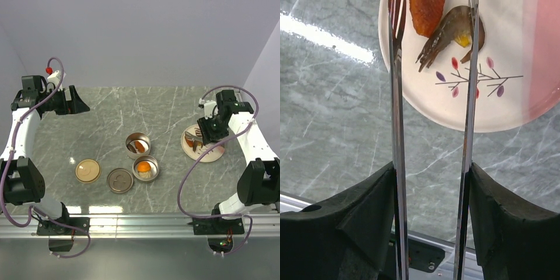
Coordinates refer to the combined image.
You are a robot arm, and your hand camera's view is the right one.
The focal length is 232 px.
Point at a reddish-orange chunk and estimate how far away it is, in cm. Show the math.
Position in the image: (427, 13)
Edges: (412, 18), (441, 18)
Size in the image = 441 - 412 = 29 px
True size ~ 2.6 cm
Depth = focal length * true size / size in the image = 232 * 2.6 / 29 = 20.8 cm
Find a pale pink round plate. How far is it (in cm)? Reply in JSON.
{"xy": [553, 57], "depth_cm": 23.1}
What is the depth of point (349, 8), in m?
0.225
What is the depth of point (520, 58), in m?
0.234
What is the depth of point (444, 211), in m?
0.366
